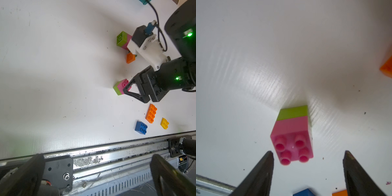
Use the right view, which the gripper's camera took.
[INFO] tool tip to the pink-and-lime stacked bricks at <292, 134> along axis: 0.006 m.
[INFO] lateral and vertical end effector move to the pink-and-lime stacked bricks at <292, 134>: 0.013 m left and 0.021 m up.
